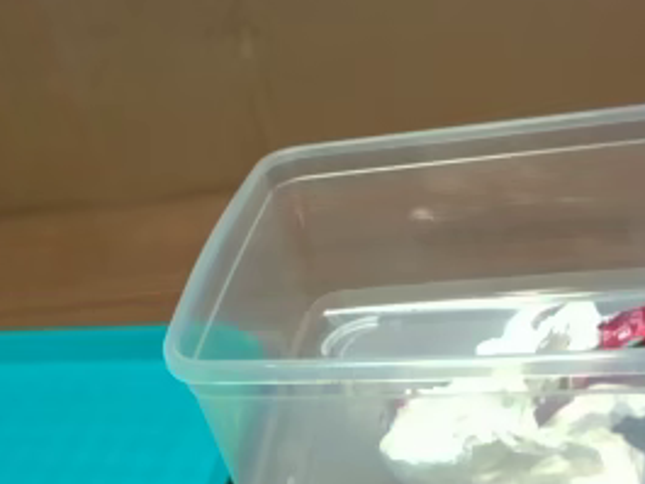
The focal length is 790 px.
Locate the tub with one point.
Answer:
(227, 351)

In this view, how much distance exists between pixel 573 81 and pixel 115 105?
0.351 metres

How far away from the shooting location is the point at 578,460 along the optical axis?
0.260 m

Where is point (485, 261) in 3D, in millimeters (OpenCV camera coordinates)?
(87, 11, 433)

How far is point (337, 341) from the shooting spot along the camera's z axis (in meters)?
0.430

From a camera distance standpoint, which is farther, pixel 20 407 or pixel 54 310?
pixel 54 310

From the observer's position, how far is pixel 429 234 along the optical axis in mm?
428

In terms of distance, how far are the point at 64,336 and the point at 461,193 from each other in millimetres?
247

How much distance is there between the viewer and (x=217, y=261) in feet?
1.082

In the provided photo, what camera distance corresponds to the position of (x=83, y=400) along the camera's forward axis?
43.0 centimetres

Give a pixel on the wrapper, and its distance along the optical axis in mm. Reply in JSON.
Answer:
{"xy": [534, 431], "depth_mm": 255}

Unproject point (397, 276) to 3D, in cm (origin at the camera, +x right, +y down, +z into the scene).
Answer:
(4.1, 1.9, 44.3)

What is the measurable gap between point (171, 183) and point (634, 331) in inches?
16.92

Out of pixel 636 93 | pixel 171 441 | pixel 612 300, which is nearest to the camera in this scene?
pixel 171 441

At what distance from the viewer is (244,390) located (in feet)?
0.852

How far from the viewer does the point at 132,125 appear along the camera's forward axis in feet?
2.100

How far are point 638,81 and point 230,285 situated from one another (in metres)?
0.383

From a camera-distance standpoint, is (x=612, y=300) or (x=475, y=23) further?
(x=475, y=23)

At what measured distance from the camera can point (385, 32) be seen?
58.0cm
